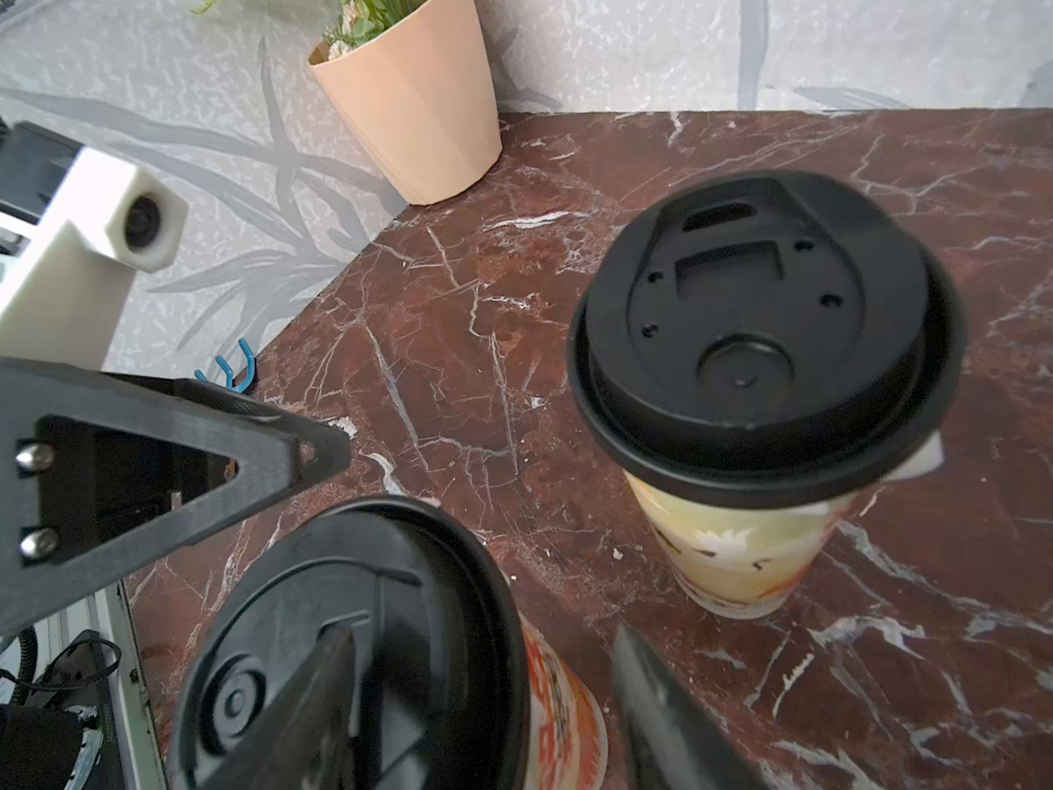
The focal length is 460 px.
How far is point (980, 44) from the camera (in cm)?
33.9
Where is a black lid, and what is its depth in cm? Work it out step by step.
Pixel: (759, 332)
Opposite edges: (687, 497), (851, 189)
Apparent size = √((851 − 687)² + (497 − 189)²) = 349 px
Physical size ≈ 7.9 cm
Distance = focal length × physical size / apparent size = 460 × 7.9 / 349 = 10.4 cm
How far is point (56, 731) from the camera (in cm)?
31.8
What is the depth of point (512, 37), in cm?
60.1
